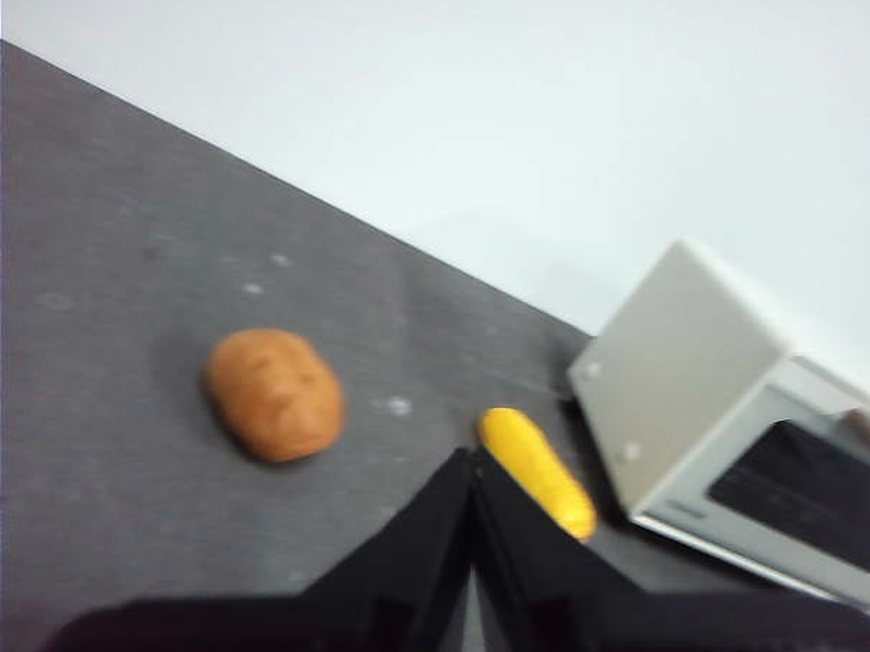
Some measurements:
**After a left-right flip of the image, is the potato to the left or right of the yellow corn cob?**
right

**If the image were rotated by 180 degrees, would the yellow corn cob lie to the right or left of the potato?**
left

